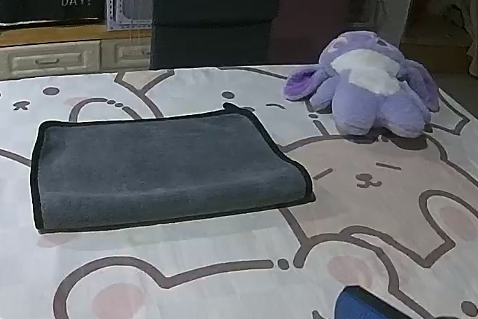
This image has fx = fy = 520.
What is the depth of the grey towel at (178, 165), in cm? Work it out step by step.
Real size: about 29.8 cm
Edges: (31, 179), (284, 156)
Size in the image = sqrt((284 - 31)^2 + (179 - 156)^2) = 254 px
Distance = focal length * real size / size in the image = 520 * 29.8 / 254 = 61.0 cm
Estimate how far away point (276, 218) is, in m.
0.55
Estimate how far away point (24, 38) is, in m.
2.23
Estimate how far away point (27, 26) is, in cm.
225.5
